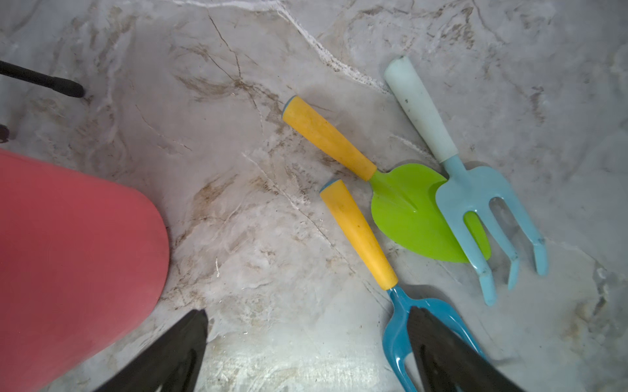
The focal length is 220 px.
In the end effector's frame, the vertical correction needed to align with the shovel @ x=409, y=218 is 22 millimeters down.
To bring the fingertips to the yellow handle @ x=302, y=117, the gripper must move 8 millimeters left, 57 millimeters up and 145 millimeters forward.
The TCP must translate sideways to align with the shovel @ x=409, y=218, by 91 millimeters right.
